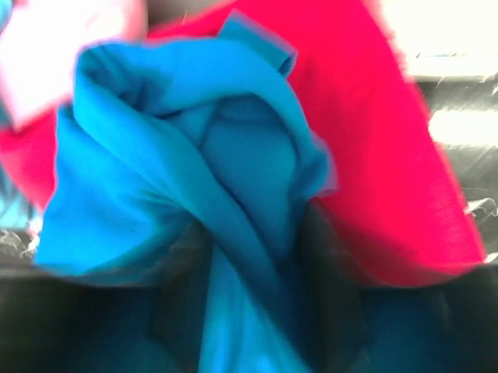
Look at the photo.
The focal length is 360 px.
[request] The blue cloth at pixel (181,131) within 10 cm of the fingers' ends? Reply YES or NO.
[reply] YES
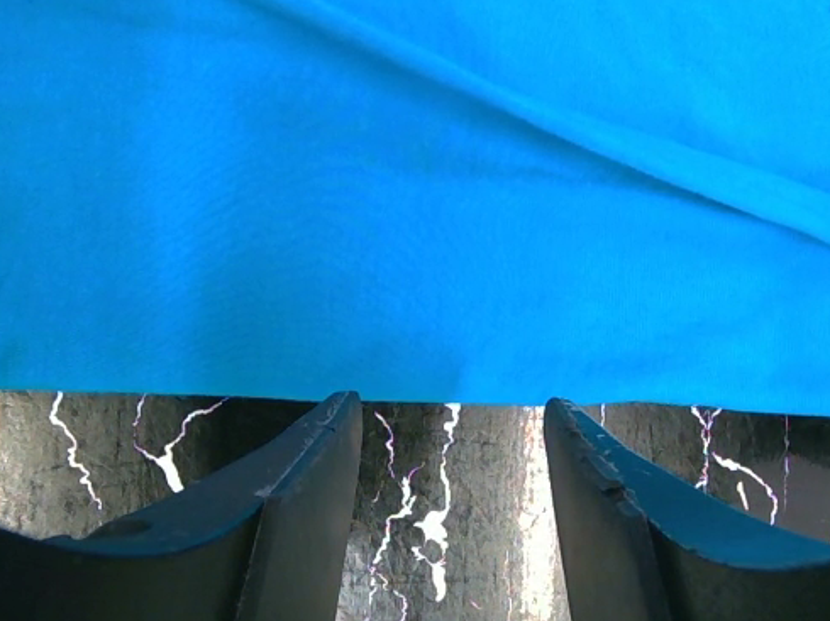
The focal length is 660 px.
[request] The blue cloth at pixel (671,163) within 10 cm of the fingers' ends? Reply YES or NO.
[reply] NO
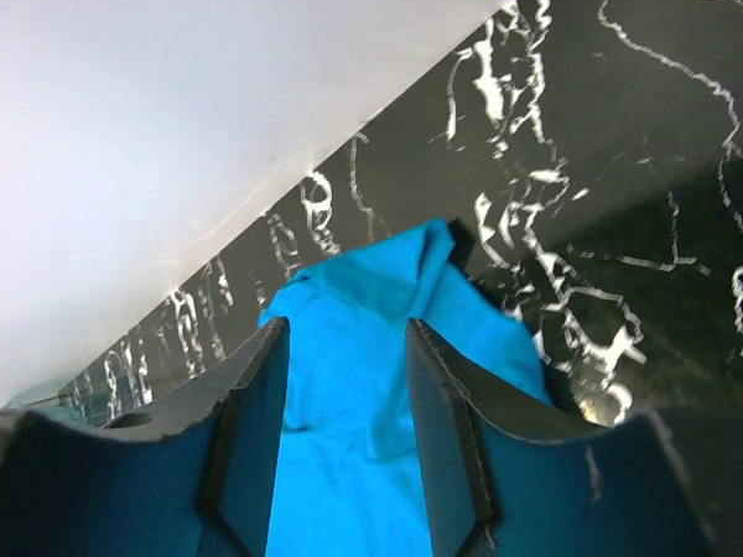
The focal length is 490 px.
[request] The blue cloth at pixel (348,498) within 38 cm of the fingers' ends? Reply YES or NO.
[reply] YES
